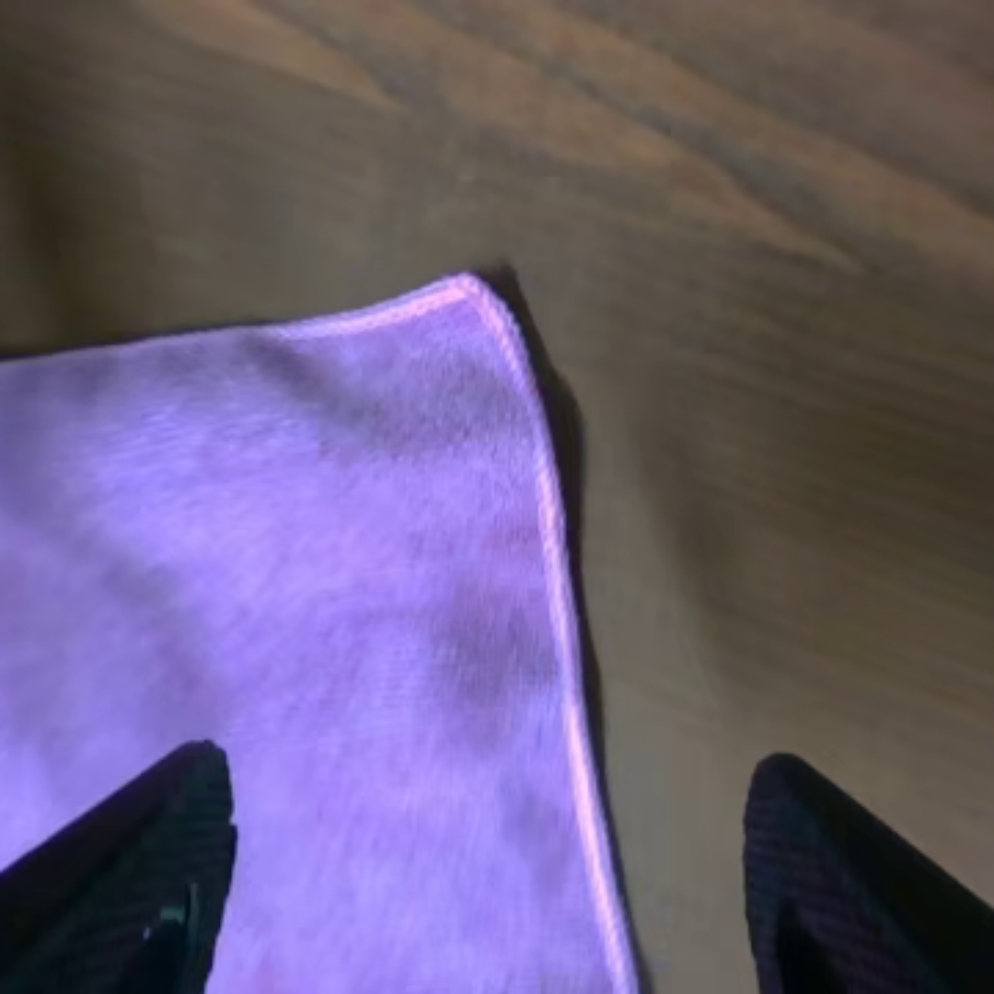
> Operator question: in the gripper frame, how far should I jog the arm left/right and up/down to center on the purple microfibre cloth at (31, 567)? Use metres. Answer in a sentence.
To line the gripper up with the purple microfibre cloth at (31, 567) in its own frame, it should move 0.106 metres to the left and 0.030 metres down.
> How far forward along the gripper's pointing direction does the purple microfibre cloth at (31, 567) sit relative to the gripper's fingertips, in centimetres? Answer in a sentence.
Measured along the approach axis, the fingertips are short of the purple microfibre cloth at (31, 567) by 10.8 centimetres.
